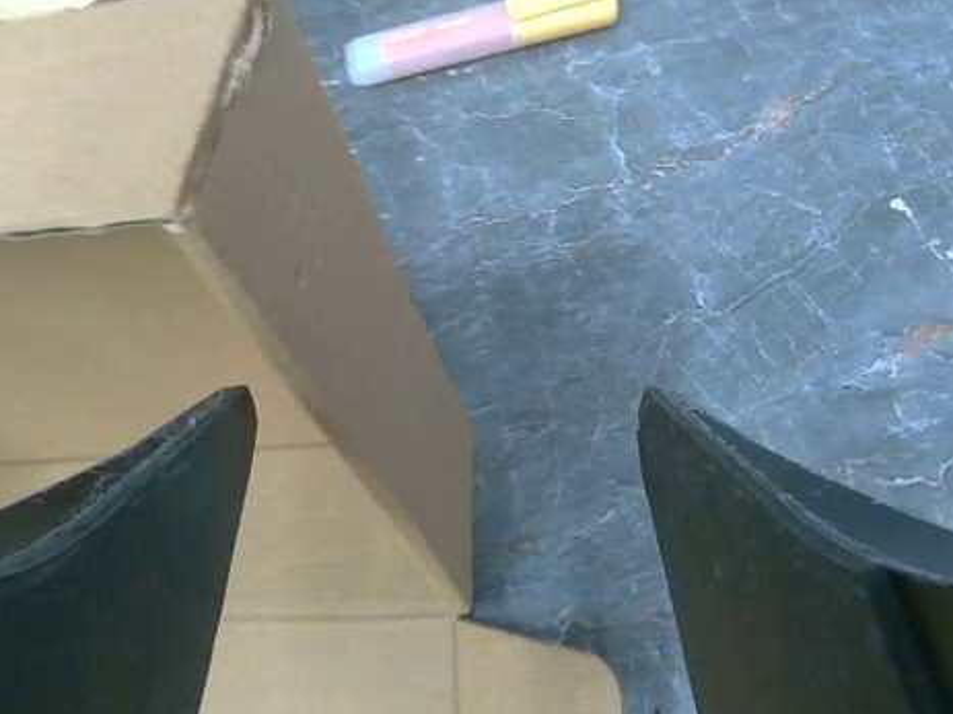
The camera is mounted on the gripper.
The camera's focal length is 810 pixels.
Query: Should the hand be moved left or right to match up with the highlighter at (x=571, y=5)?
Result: right
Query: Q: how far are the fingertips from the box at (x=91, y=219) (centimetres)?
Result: about 6.8 centimeters
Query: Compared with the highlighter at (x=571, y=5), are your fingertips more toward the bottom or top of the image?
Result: bottom
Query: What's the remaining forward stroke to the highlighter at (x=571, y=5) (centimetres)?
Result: about 22.4 centimeters
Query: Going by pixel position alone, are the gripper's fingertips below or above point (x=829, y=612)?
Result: above
